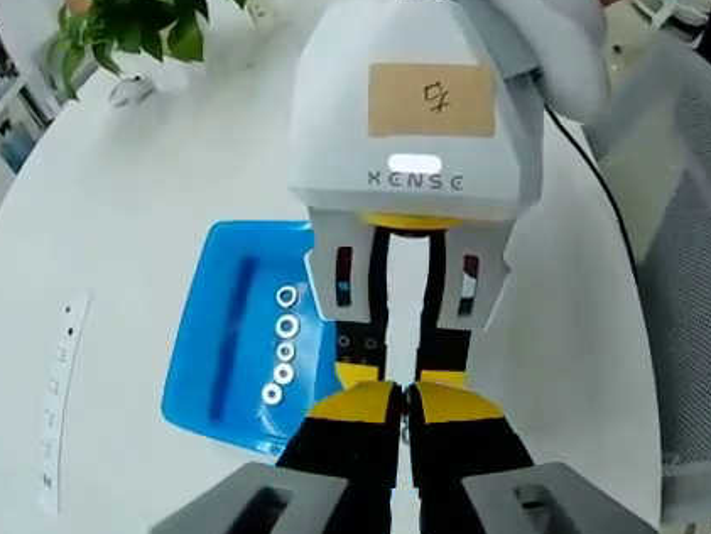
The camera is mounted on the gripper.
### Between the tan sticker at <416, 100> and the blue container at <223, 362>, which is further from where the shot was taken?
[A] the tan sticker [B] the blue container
[B] the blue container

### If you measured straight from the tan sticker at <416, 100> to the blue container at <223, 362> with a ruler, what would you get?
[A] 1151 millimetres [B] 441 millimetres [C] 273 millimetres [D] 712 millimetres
[C] 273 millimetres

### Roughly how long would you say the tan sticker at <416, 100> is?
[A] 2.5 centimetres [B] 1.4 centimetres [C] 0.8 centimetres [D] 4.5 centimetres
[A] 2.5 centimetres

